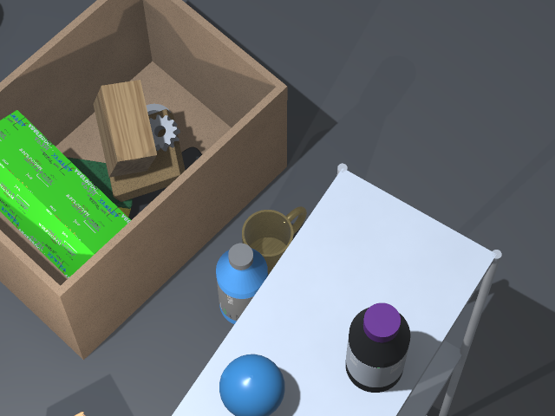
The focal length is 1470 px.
Operator: Which is at less depth: the ball near <251, 386> or the bottle near <238, 279>? Answer in a sentence.
Robot: That would be the ball.
Operator: Could you check if the block near <124, 128> is closer to the camera than 3 m? True or false?
Robot: true
Operator: How far does the gear near <168, 134> lie from the point of view of this shot? Answer in a sentence.
Robot: It's 1.88 m away.
Operator: Give me the depth of point <280, 63>. Answer in a sentence.
Robot: It's roughly 2.07 m from the lens.
Operator: Camera-to-point <506, 259> range? Tell me briefly.
Robot: Estimated at 1.94 m.
Operator: Compute the depth of point <270, 61> in camera coordinates. Tell me briefly.
Robot: Around 2.07 m.
Operator: Give me the depth of point <295, 228>. Answer in a sentence.
Robot: I'd estimate 1.93 m.
